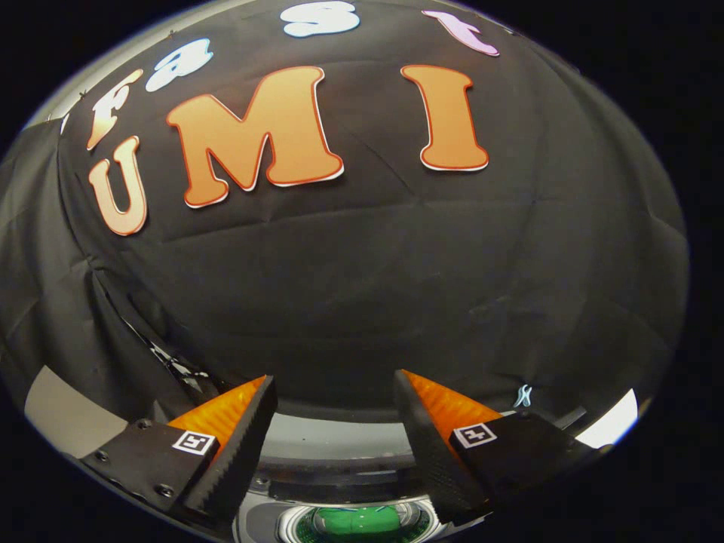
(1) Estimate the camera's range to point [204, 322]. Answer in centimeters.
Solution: 65.1
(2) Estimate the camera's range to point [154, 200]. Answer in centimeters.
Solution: 43.4
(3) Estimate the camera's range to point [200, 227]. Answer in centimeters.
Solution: 48.9
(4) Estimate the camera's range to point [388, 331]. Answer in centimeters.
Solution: 64.6
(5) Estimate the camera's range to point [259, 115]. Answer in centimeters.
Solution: 37.1
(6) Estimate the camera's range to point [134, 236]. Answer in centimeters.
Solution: 48.2
